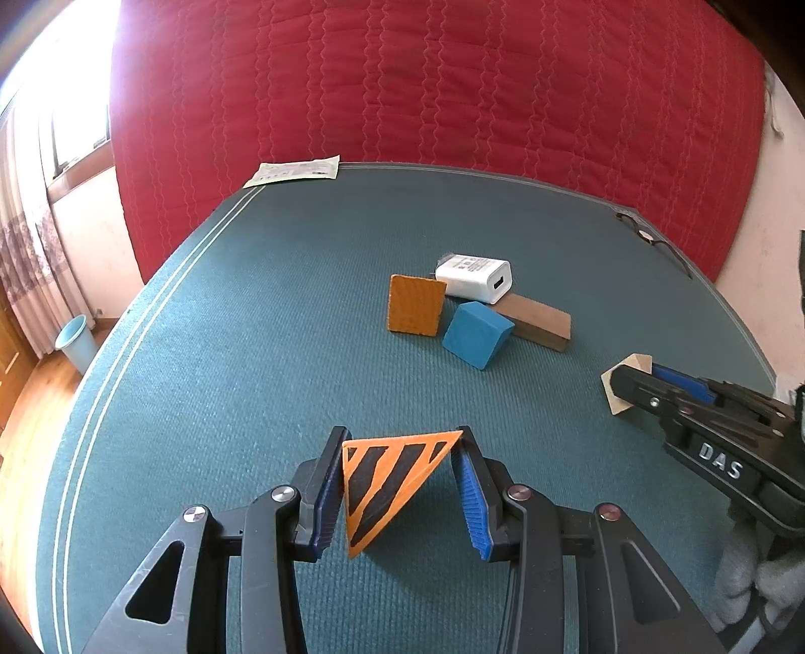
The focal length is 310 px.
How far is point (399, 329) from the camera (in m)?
0.18
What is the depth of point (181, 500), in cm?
10.6
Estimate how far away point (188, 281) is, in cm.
21.7
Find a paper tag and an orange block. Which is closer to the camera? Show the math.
Paper tag: pixel (314, 169), depth: about 41.0 cm
Orange block: pixel (415, 298), depth: about 16.6 cm
Comparison: 16.6 < 41.0
Answer: orange block
